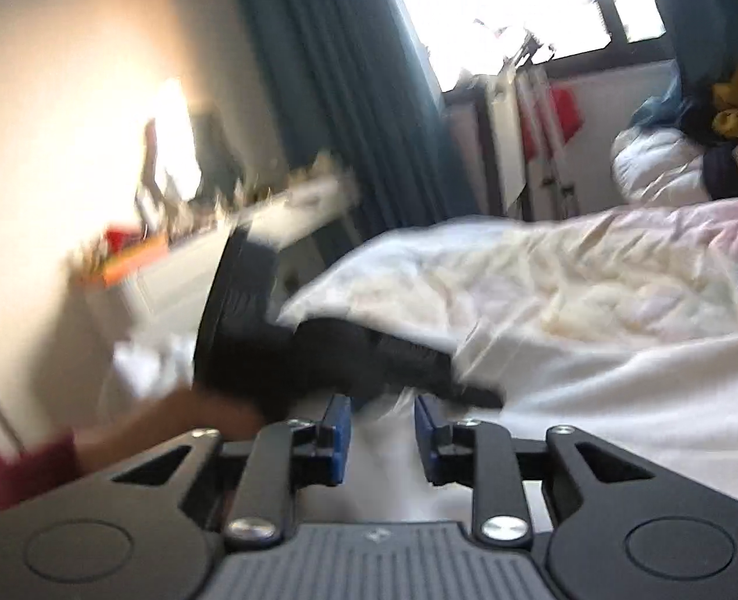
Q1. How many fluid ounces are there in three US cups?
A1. There are 24 US fluid ounces in three US cups.

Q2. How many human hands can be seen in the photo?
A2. Just one

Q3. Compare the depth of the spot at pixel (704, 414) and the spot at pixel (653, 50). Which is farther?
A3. Farther: the spot at pixel (653, 50)

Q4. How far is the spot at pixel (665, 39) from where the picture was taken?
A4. Depth: 968 millimeters.

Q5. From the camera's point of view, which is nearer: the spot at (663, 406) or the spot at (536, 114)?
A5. The spot at (663, 406).

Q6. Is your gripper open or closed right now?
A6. Your gripper is open, with a gap between its two fingertips.

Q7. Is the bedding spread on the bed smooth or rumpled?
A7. Rumpled

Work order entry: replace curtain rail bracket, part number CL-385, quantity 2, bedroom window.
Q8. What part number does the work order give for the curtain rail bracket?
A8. CL-385

